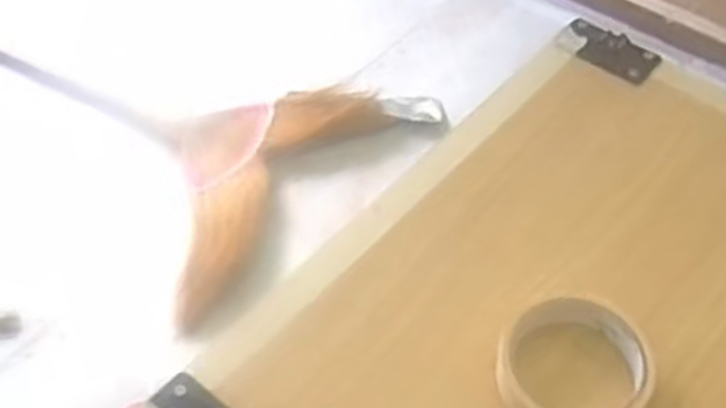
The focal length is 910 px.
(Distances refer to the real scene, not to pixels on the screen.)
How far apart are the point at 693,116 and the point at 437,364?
1.011ft

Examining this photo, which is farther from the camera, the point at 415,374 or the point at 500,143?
the point at 500,143

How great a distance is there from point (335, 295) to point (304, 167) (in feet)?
1.816

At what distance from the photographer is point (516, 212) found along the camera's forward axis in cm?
64.2

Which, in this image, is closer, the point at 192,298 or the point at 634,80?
the point at 634,80

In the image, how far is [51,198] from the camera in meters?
1.133

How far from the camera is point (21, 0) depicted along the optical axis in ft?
4.652

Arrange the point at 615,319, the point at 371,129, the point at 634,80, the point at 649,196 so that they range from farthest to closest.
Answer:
1. the point at 371,129
2. the point at 634,80
3. the point at 649,196
4. the point at 615,319

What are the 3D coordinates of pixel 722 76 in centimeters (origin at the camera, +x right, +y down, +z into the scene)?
(51.9, -18.5, 128.3)

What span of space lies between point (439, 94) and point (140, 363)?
0.575 m

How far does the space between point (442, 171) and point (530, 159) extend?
2.65 inches

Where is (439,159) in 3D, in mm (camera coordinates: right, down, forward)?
(58, -34, 694)

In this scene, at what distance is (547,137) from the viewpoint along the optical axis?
69.0 cm

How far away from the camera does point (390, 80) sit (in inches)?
51.04

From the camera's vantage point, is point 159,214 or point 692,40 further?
point 692,40

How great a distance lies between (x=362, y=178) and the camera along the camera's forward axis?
45.75 inches

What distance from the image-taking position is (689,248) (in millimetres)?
631

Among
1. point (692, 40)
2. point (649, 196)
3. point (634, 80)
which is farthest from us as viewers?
point (692, 40)

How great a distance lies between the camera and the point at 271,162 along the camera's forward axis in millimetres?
1121

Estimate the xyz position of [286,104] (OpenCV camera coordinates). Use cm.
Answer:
(-9.7, -12.8, 117.6)

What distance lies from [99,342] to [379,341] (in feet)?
1.648

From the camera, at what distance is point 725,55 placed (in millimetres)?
1279

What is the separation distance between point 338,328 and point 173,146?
645 millimetres
